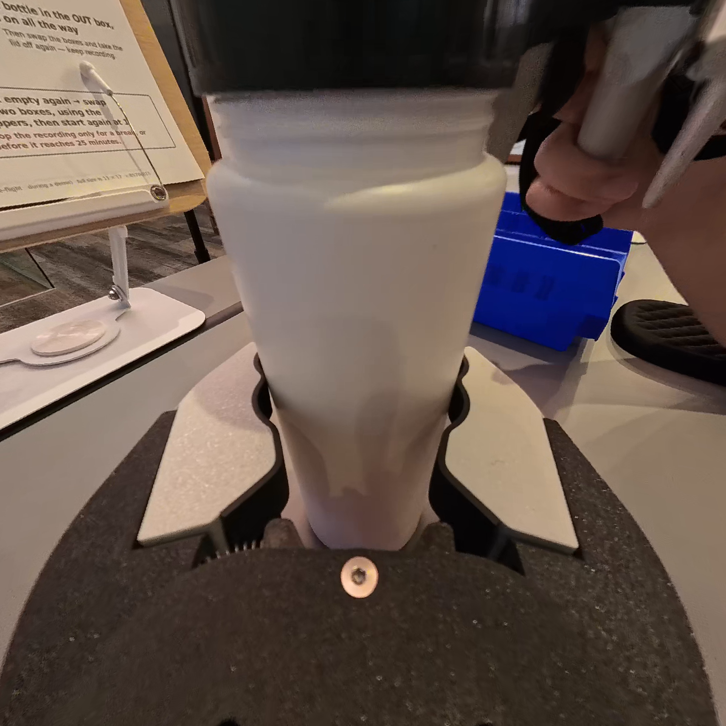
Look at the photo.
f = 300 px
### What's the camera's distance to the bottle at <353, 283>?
62 mm.

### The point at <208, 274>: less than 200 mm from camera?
No.

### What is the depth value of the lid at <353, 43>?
42 mm.

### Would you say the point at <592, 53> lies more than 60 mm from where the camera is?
Yes.

